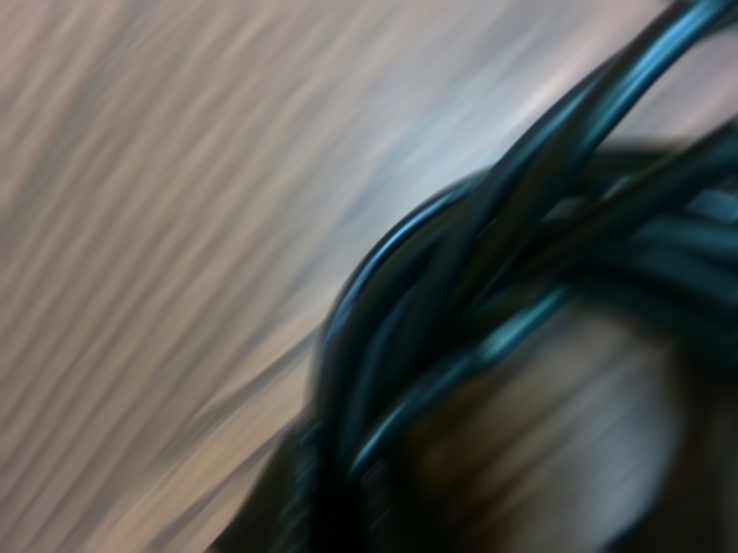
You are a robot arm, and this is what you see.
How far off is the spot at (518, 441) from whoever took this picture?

9.3 cm.

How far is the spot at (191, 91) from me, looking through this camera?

12.1 cm.

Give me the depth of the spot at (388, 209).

10.7 cm.

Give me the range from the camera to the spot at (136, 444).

11.6 cm.

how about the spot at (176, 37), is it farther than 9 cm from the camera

Yes.

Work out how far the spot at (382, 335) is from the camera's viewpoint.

9.2 cm.

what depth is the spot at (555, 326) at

9.3 cm.

